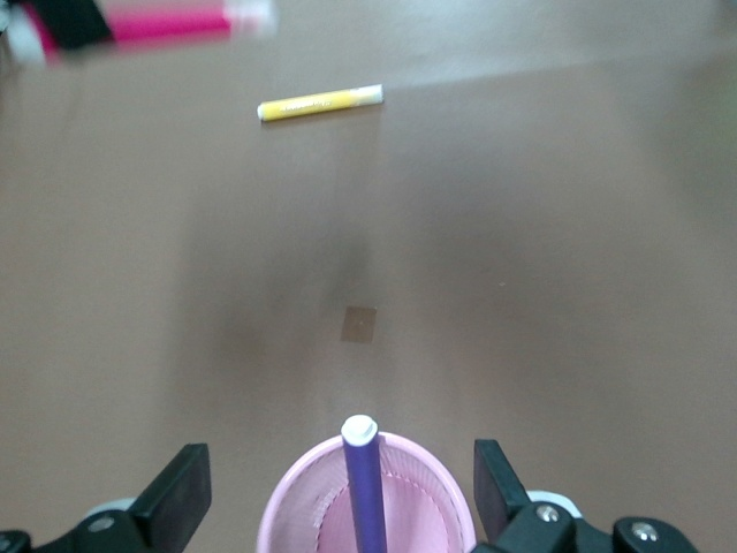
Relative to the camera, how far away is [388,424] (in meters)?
0.306

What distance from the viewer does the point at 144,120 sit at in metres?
0.509

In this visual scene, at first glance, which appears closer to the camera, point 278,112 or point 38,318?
point 38,318

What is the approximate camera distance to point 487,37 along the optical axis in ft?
1.756

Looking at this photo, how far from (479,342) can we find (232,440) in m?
0.190

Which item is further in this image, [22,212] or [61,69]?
[61,69]

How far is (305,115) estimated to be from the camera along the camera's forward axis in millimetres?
487

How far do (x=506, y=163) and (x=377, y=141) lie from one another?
0.426 ft

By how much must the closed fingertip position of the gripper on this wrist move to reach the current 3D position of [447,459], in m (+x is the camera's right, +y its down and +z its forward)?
(0.059, 0.054, 0.126)

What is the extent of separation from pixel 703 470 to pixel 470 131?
1.111 ft

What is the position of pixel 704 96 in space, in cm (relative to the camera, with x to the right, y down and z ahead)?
(33.7, -18.8, 44.9)

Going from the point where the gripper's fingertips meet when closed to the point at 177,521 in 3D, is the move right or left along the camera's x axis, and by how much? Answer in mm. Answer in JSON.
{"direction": "left", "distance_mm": 45}

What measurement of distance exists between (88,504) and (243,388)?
12.2 cm

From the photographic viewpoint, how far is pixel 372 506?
6.92 inches

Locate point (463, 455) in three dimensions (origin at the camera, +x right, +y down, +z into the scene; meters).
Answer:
(0.060, 0.114, 0.291)

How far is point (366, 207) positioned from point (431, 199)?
0.059 meters

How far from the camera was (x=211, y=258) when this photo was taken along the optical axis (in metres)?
0.395

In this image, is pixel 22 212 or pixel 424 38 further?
pixel 424 38

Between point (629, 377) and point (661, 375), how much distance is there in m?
0.022

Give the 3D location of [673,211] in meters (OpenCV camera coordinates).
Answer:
(0.257, -0.060, 0.378)

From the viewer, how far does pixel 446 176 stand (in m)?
0.422

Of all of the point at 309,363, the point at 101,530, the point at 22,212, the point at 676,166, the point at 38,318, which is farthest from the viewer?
the point at 22,212

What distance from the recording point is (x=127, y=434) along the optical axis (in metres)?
0.317

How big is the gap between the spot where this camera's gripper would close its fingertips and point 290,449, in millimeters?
155

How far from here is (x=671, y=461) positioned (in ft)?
0.911

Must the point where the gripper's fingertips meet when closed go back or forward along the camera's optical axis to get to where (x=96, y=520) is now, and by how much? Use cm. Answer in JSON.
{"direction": "back", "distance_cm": 6.1}

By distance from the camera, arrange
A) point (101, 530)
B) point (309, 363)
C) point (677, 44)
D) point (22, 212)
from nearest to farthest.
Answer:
point (101, 530) < point (309, 363) < point (22, 212) < point (677, 44)
